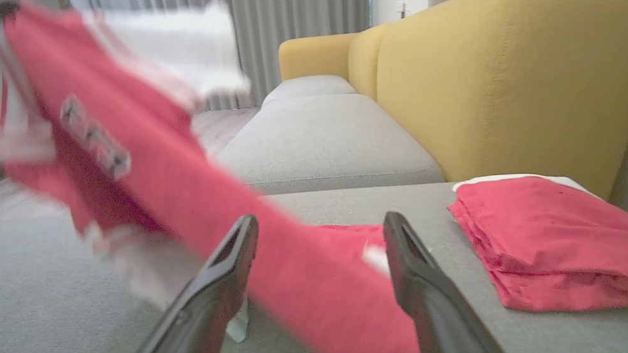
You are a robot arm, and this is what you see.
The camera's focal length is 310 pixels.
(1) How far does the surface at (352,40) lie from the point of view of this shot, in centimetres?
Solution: Approx. 249.1 cm
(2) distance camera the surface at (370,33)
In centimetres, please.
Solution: Approx. 180.3 cm
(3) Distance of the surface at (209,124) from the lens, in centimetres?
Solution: Approx. 288.2 cm
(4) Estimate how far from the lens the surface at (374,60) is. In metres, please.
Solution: Approx. 1.596 m
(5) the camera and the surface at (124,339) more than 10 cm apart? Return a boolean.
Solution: True
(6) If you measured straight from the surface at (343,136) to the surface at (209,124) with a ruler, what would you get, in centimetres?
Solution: Approx. 236.9 cm
